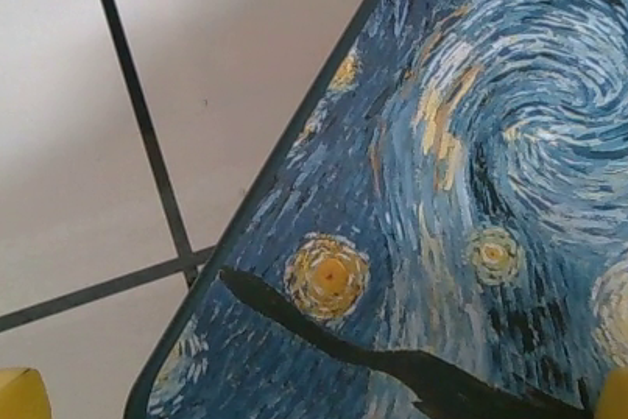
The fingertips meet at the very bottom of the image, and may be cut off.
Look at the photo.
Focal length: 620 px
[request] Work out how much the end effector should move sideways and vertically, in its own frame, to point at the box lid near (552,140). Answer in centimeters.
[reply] The sideways and vertical offset from the gripper's axis to the box lid near (552,140) is 3.8 cm right and 3.2 cm up.
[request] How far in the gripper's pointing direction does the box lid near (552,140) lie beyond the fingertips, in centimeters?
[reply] 2.6 cm in the pointing direction.
